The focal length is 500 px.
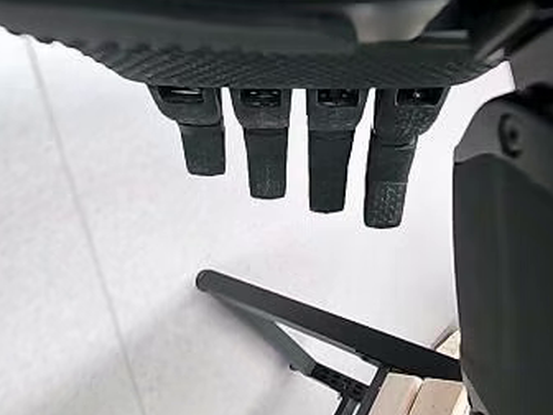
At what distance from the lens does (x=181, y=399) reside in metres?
0.689

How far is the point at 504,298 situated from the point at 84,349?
1.938 feet

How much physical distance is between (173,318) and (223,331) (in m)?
0.096

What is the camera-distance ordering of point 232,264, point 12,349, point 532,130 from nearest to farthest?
1. point 532,130
2. point 12,349
3. point 232,264

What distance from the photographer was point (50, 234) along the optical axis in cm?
53.7

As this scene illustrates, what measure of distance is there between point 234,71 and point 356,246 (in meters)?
0.897

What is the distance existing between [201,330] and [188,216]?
6.57 inches

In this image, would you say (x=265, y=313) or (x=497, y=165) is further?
(x=265, y=313)

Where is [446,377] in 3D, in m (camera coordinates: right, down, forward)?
(0.148, 0.147, 0.418)

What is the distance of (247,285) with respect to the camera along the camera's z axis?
0.631 metres

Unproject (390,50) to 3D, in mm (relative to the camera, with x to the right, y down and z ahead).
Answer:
(15, -20, 65)

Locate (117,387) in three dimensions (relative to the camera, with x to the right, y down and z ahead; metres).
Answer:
(-0.198, 0.226, 0.614)

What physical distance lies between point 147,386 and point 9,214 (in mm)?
284

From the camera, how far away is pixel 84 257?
566 mm

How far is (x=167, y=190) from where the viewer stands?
0.634 m

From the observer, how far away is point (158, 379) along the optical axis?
2.160 feet

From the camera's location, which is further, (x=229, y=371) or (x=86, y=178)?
(x=229, y=371)

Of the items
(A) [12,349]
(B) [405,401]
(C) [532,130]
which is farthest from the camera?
(A) [12,349]

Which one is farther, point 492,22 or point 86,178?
point 86,178

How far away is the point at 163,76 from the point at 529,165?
5.6 centimetres

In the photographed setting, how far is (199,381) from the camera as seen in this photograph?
709 mm

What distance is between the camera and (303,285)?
853 mm

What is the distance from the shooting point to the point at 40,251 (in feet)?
1.746
